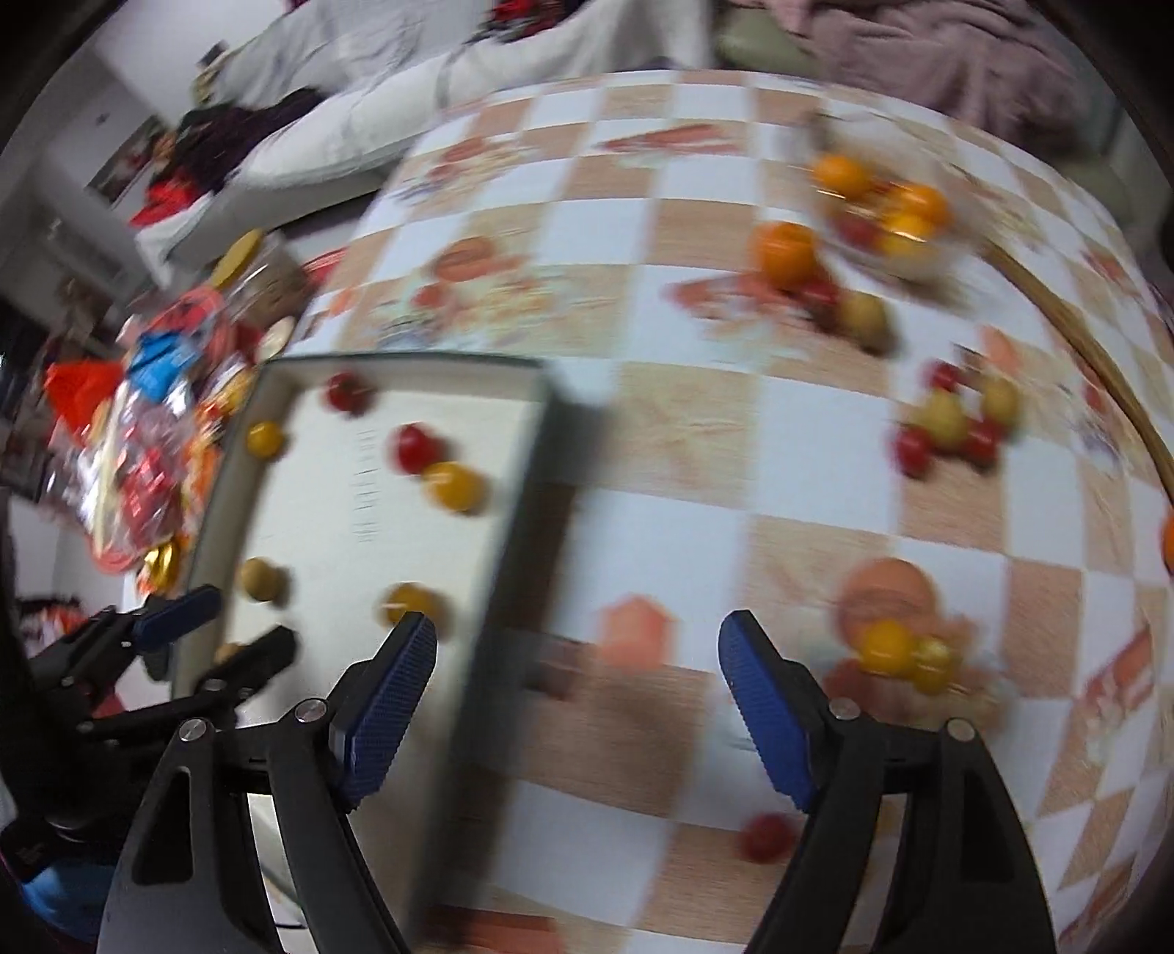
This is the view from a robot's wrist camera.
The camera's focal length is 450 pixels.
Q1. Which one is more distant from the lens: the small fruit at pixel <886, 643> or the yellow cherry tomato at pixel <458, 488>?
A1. The more distant is the yellow cherry tomato.

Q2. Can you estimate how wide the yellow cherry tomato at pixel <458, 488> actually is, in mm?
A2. About 19 mm, judging by the image.

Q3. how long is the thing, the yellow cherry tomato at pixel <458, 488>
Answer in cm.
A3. It comes to about 2.8 cm.

